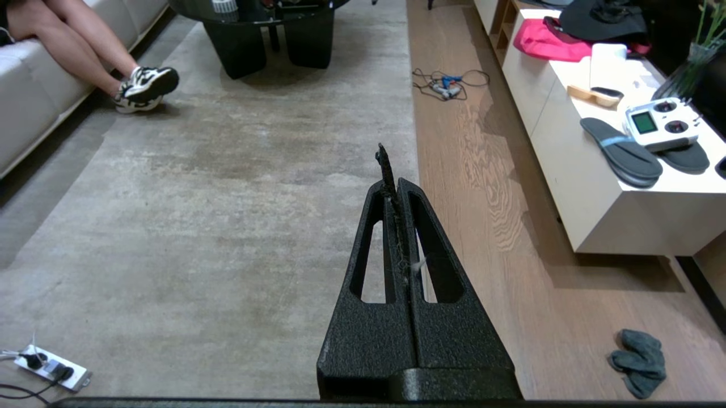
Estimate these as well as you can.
When the surface at (x=190, y=74) and the power strip at (x=51, y=362) are compared by distance to the camera, the closer is the power strip at (x=51, y=362).
